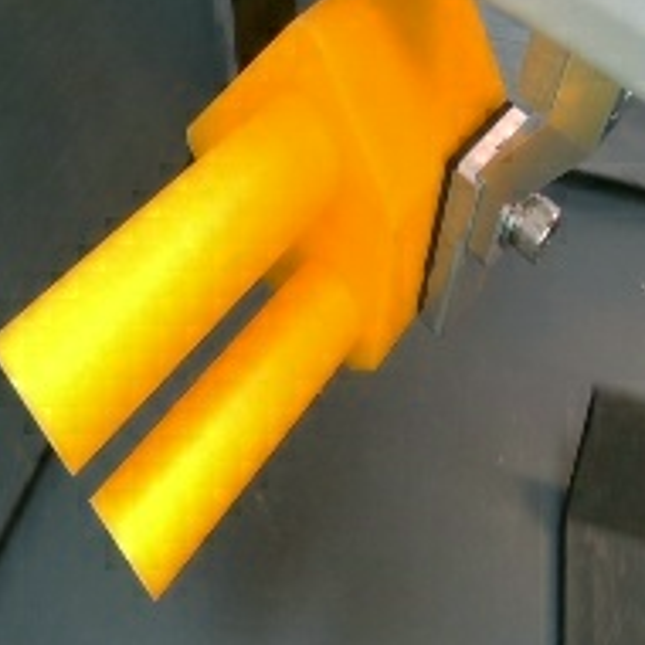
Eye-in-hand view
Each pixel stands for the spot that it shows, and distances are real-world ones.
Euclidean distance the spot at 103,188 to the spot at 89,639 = 5.8 inches.
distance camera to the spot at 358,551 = 8.2 inches.
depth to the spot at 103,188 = 9.8 inches.
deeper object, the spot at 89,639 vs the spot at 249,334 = The spot at 89,639.
